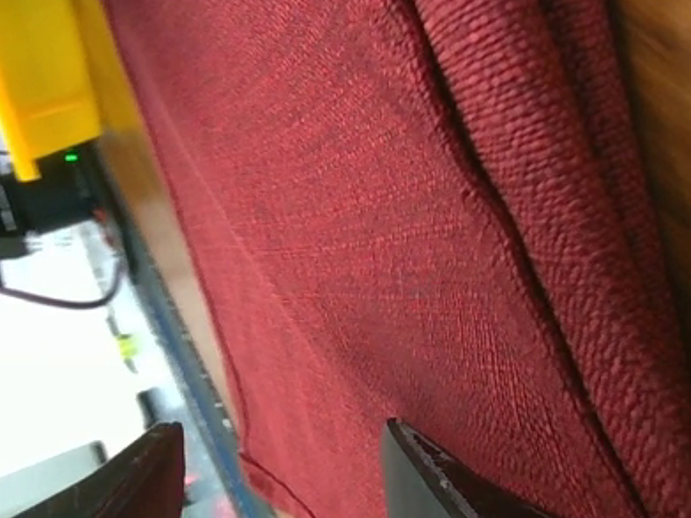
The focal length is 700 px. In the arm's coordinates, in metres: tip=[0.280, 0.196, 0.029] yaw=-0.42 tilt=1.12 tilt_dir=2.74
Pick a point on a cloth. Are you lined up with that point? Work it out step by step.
Cloth: at (384, 101)
Going straight down, the gripper lands at: (377, 396)
Gap right in the picture ≈ -0.005 m
Gap up in the picture ≈ 0.071 m
Picture right, in the arm's axes = (cos(yaw), sin(yaw)) = (cos(-0.42), sin(-0.42)) = (0.913, -0.408)
Picture up, in the arm's axes = (-sin(yaw), cos(yaw)) = (0.408, 0.913)
Move = gap right × picture right + gap up × picture up = -0.005 × (0.913, -0.408) + 0.071 × (0.408, 0.913) = (0.024, 0.067) m
Target = tip + move = (0.280, 0.196) + (0.024, 0.067) = (0.304, 0.263) m
Distance to move = √(0.024² + 0.067²) = 0.071 m
Lined up (within 0.02 m)? 0.071 ≥ 0.02, so no
